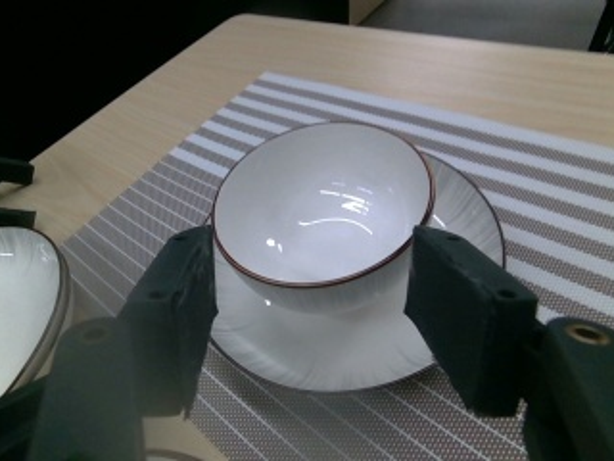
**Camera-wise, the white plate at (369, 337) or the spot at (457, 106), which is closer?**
the white plate at (369, 337)

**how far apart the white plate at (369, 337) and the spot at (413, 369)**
43 mm

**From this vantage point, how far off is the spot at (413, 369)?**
196 mm

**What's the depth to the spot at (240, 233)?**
232 mm

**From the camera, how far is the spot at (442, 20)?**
1785 mm

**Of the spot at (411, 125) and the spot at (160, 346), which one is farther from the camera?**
the spot at (411, 125)

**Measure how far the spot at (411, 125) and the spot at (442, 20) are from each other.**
1708 mm

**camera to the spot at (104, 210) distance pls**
359 mm

